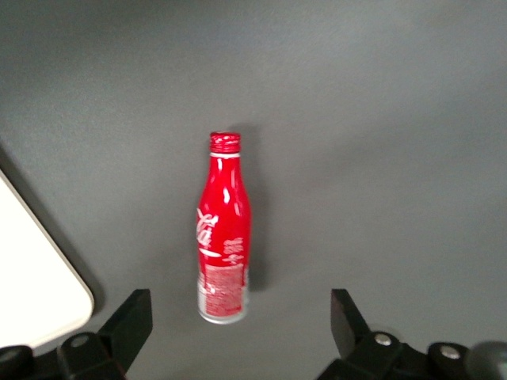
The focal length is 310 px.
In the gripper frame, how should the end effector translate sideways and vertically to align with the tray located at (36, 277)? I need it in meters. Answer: left by 0.226 m, down by 0.060 m
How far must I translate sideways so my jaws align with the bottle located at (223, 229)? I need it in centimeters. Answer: left by 2.1 cm
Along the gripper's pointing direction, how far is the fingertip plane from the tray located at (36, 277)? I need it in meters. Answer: 0.159 m
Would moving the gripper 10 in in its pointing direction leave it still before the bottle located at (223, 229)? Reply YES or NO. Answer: NO
